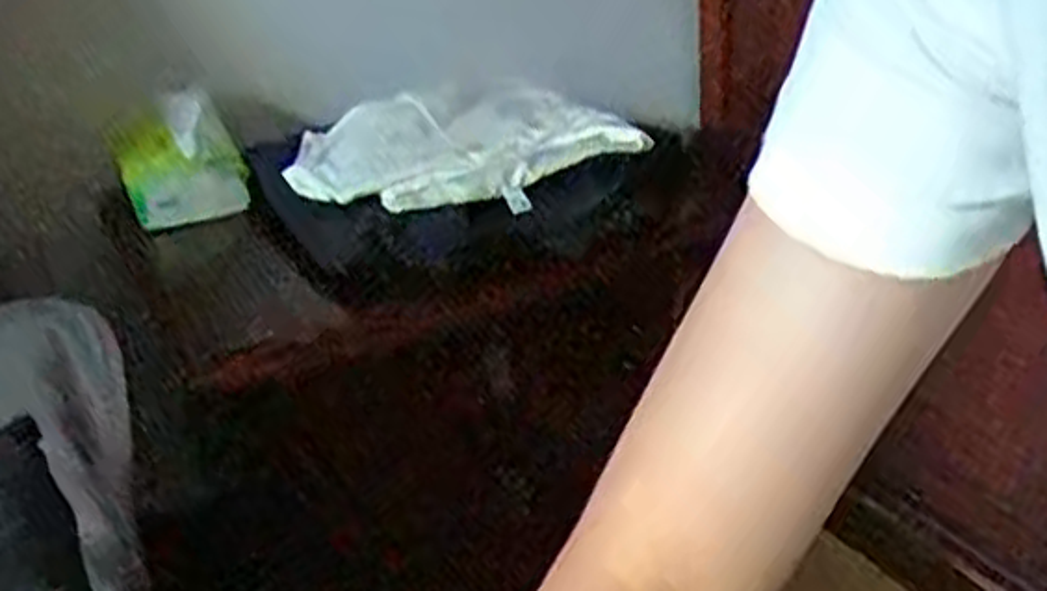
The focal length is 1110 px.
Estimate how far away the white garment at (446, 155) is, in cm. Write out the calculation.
Endpoints: (300, 148), (652, 148)
Actual size: about 31.6 cm
Size in pixels = 652 - 300 = 352 px
Distance = focal length * actual size / size in pixels = 1110 * 31.6 / 352 = 99.6 cm
